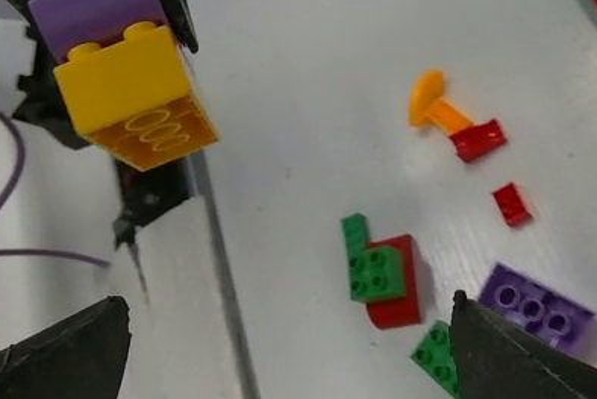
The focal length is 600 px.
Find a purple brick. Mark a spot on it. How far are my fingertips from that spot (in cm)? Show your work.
Where the fingertips would meet: pixel (287, 312), depth ≈ 14.9 cm
Purple brick: pixel (531, 305), depth ≈ 34.7 cm
Ahead = object depth - fingertip depth = 34.7 - 14.9 = 19.8 cm
Right of the fingertips ≈ 13.5 cm
Down from the fingertips ≈ 2.1 cm
Distance = √(ahead² + right² + down²) = √(19.8² + 13.5² + 2.1²) = 24.1 cm
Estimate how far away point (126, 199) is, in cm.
60.4
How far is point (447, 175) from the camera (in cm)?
41.4
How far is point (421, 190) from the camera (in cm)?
42.4
